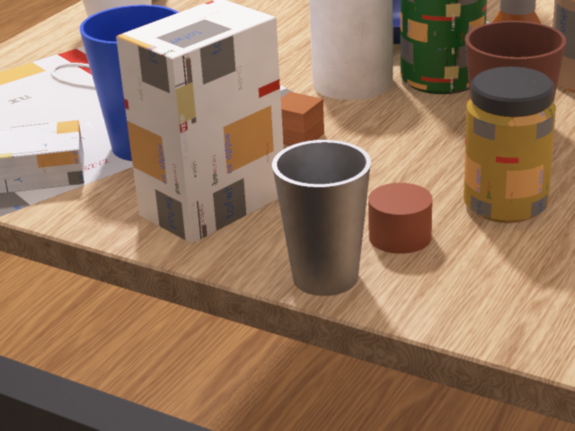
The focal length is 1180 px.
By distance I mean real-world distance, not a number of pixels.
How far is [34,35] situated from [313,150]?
22.11 inches

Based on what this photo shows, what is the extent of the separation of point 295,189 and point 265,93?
141 millimetres

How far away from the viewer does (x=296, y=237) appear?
0.81m

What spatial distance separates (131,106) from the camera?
883mm

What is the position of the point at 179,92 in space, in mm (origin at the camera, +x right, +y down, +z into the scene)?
(-77, -87, 836)

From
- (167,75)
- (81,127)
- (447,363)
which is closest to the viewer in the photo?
(447,363)

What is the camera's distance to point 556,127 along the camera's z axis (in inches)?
40.93

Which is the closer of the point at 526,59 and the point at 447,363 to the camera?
the point at 447,363

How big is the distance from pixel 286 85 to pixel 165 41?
12.10 inches

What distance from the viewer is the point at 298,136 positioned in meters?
1.02

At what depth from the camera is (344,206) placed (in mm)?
788

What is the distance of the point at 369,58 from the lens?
108.9 centimetres

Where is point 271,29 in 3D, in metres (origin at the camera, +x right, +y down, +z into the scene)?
(-0.012, -0.139, 0.880)

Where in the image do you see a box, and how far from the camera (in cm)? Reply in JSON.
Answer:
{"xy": [203, 116], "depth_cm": 86.1}

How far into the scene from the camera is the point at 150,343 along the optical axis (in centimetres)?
182.9

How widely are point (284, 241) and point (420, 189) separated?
11.0 centimetres

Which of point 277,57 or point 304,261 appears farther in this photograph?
point 277,57

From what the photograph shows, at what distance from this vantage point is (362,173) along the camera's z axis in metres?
0.79

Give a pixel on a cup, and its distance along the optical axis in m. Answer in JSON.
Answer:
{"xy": [322, 212], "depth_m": 0.787}
